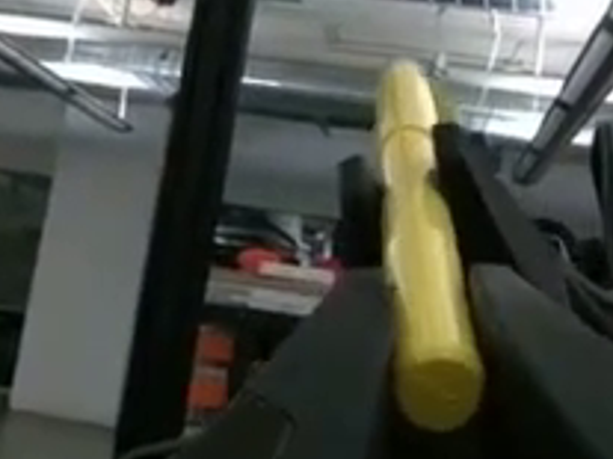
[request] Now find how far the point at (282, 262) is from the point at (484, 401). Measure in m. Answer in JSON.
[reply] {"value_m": 2.69}
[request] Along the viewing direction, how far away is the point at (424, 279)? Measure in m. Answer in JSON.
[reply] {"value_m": 0.10}
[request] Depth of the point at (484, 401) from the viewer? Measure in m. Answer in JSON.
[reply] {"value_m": 0.09}
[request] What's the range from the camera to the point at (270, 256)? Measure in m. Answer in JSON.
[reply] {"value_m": 2.86}
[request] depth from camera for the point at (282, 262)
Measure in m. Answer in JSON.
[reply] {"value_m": 2.79}
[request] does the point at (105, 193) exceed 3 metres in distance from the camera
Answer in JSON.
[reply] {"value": true}
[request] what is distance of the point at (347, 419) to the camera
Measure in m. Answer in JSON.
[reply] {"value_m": 0.07}
